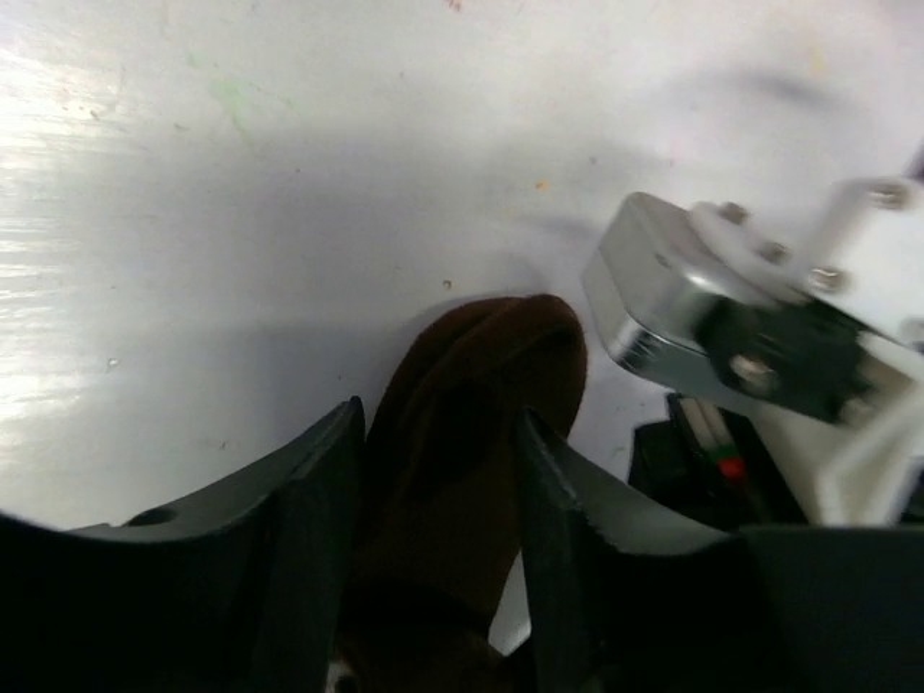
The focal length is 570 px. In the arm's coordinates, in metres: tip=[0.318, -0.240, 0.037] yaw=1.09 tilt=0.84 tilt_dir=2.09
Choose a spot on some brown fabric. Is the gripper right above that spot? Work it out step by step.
Brown fabric: at (438, 537)
Spot straight below the gripper: (408, 400)
Error right in the picture ~ 0.011 m
Error up in the picture ~ -0.047 m
Picture right, in the arm's axes = (cos(yaw), sin(yaw)) = (cos(1.09), sin(1.09)) = (0.462, 0.887)
Picture up, in the arm's axes = (-sin(yaw), cos(yaw)) = (-0.887, 0.462)
Move = error right * picture right + error up * picture up = 0.011 * (0.462, 0.887) + (-0.047) * (-0.887, 0.462) = (0.047, -0.012) m
Target = tip + move = (0.318, -0.240) + (0.047, -0.012) = (0.365, -0.252) m
Length of the move = sqrt(0.047**2 + (-0.012)**2) = 0.049 m
Lined up (within 0.02 m)? 0.049 >= 0.02, so no
